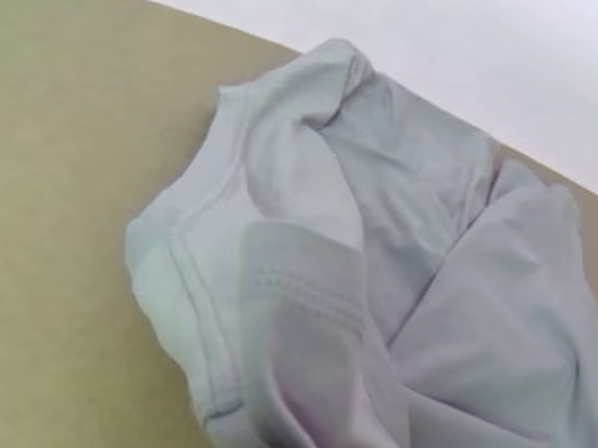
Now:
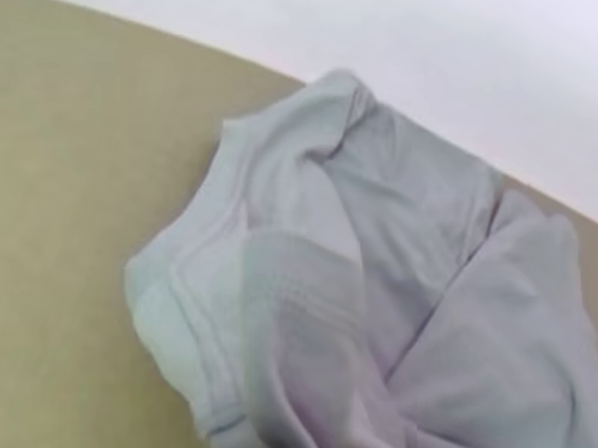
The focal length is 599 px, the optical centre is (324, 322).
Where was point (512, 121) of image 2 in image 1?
[510, 92]
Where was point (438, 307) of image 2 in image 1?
[439, 273]
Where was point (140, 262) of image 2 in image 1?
[140, 225]
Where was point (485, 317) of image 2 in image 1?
[488, 284]
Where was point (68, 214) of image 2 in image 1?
[63, 182]
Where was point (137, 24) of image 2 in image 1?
out of view
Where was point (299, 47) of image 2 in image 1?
[294, 19]
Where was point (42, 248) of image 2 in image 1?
[37, 217]
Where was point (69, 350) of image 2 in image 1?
[66, 318]
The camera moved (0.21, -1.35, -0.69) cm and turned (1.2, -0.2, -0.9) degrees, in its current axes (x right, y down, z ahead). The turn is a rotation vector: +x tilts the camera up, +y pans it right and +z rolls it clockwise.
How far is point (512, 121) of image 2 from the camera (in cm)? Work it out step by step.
Same point in image 1: (510, 92)
Lens distortion: too large to triangulate
Estimated depth: about 56.6 cm
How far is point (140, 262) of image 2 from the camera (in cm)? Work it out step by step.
Same point in image 1: (140, 225)
Lens distortion: too large to triangulate
Estimated depth: about 32.9 cm
